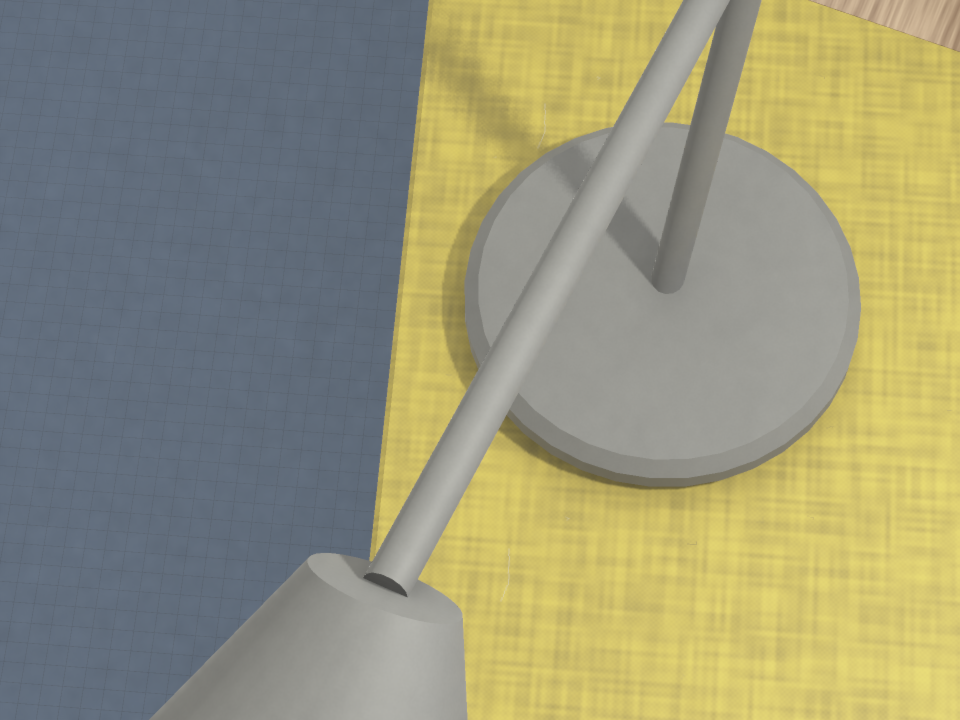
Q1. how far is it pixel column 819, row 31 to pixel column 646, row 164
A. 2.9 cm
B. 5.4 cm
C. 18.1 cm
D. 9.9 cm
A1. D

Q2. I need to know: is pixel column 448, row 327 over 69 cm from the camera?
A. No
B. Yes
A2. B

Q3. camera to pixel column 622, row 394 distance pls
A. 445.9 cm
B. 255.6 cm
C. 84.0 cm
D. 146.6 cm
A3. C

Q4. What's the depth to pixel column 819, row 31?
A. 92.2 cm
B. 53.7 cm
A4. A

Q5. Say whether pixel column 478, row 714 is located less than 200 cm from the camera that shot this.
A. No
B. Yes
A5. B

Q6. Where along the depth axis is pixel column 627, row 226, counting from the camera?
A. 86.8 cm
B. 42.5 cm
C. 60.7 cm
D. 123.9 cm
A6. A

Q7. please estimate depth for pixel column 646, row 164
A. 311.7 cm
B. 87.8 cm
C. 204.3 cm
D. 134.0 cm
A7. B

